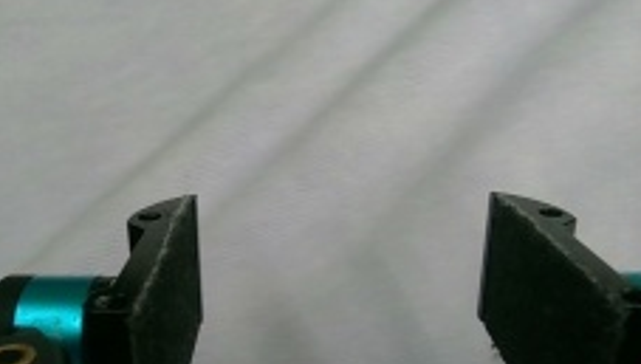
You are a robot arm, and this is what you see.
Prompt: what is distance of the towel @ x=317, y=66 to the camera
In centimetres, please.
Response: The camera is 19.6 centimetres from the towel @ x=317, y=66.

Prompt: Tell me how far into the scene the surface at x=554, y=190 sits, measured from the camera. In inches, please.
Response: Approximately 6.2 inches.

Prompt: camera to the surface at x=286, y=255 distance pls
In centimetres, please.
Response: It's about 15.1 centimetres away.

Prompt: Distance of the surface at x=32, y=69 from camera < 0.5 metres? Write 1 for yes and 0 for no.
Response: 1

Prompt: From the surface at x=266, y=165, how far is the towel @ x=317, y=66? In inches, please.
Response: Approximately 1.7 inches.

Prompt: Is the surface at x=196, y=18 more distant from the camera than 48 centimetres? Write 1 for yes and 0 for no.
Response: 0

